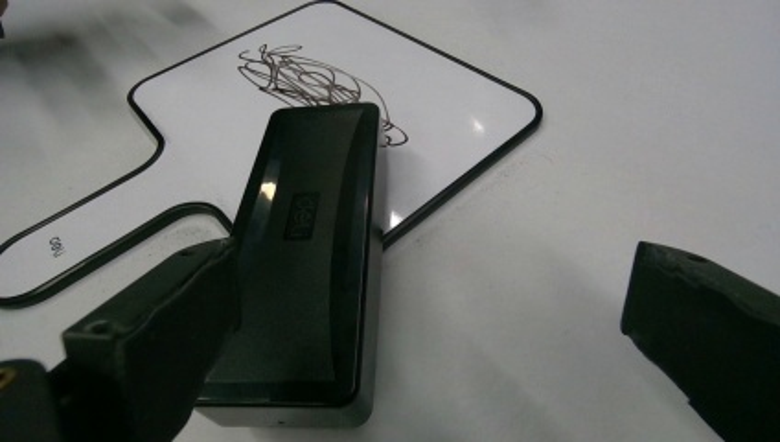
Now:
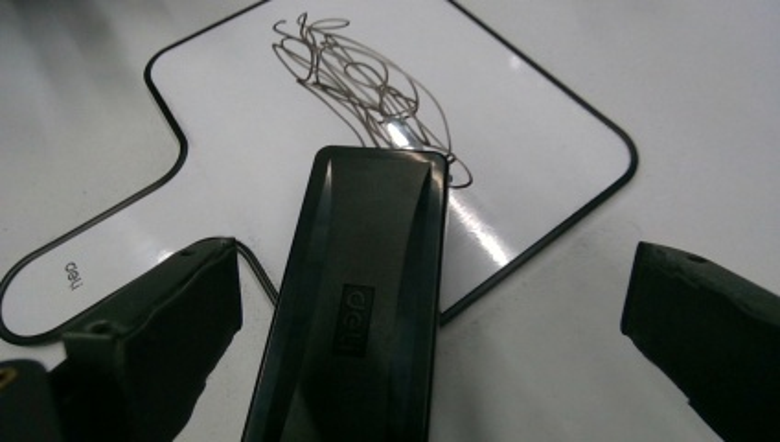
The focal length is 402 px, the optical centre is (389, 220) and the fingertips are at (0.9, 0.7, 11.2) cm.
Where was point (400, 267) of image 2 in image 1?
[340, 177]
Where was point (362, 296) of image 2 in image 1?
[310, 200]
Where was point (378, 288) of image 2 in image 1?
[322, 193]
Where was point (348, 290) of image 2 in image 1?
[297, 197]
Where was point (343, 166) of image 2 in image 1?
[291, 120]
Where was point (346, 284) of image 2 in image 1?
[296, 193]
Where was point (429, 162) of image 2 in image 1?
[364, 108]
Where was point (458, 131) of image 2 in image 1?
[395, 108]
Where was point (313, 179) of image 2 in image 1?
[267, 134]
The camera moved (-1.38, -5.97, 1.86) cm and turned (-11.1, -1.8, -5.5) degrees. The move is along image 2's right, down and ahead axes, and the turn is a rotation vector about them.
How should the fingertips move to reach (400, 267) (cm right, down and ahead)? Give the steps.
Match in image 1: (340, 177)
Lens distortion: small
With the camera's turn undone = (340, 177) rotated by (11.1, 1.8, 5.5) degrees = (359, 92)
Shift in y = 92 - 267 = -175 px
Pixels from centre = 92 - 220 = -128 px
Depth = (focal length × move down - pixels from centre × move ahead) / shift = (402 × (-5.97) - (-128) × 1.86) / (-175) = (-2399.94 - (-238.08)) / (-175) = -2161.86 / (-175) = 12.4 cm
Right of the camera = (x - centre x) × depth / focal length = (400 - 389) × 12.4 / 402 = 0.3 cm
Down from the camera = (y - centre y) × depth / focal length = (267 - 220) × 12.4 / 402 = 1.4 cm
Offset = (right, down, depth) - fingertips = (0.3, 1.4, 12.4) - (0.9, 0.7, 11.2) = (-0.6, 0.7, 1.2) cm
If I closed now, would that point be between the fingertips? maybe
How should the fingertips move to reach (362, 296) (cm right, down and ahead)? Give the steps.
Match in image 1: (310, 200)
Lens distortion: small
With the camera's turn undone = (310, 200) rotated by (11.1, 1.8, 5.5) degrees = (327, 113)
Shift in y = 113 - 296 = -183 px
Pixels from centre = 113 - 220 = -107 px
Depth = (focal length × move down - pixels from centre × move ahead) / shift = (402 × (-5.97) - (-107) × 1.86) / (-183) = (-2399.94 - (-199.02)) / (-183) = -2200.92 / (-183) = 12.0 cm
Right of the camera = (x - centre x) × depth / focal length = (362 - 389) × 12.0 / 402 = -0.8 cm
Down from the camera = (y - centre y) × depth / focal length = (296 - 220) × 12.0 / 402 = 2.3 cm
Offset = (right, down, depth) - fingertips = (-0.8, 2.3, 12.0) - (0.9, 0.7, 11.2) = (-1.7, 1.6, 0.8) cm
If I closed now, would that point be between the fingertips? maybe
